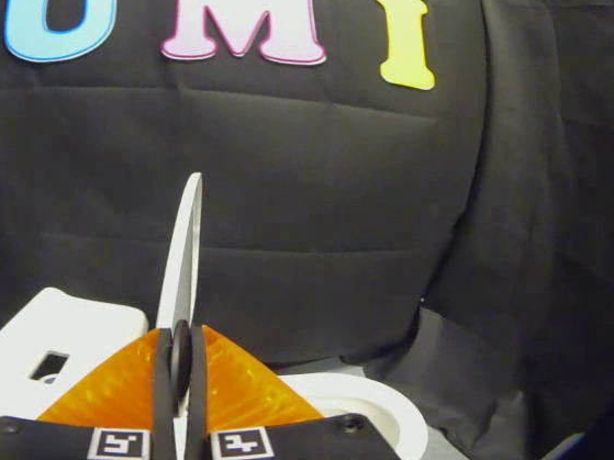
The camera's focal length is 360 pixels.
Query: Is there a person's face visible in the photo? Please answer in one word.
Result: No
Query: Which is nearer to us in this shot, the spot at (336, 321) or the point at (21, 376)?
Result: The point at (21, 376).
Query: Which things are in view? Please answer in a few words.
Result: Colourful letters, black cloth, white objects, gripper fingers
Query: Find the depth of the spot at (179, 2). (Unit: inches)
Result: About 23.1 inches from the camera.
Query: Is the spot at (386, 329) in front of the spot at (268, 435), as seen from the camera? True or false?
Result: false
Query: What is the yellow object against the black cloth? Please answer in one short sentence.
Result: It is a letter I.
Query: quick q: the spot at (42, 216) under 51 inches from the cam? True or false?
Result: true
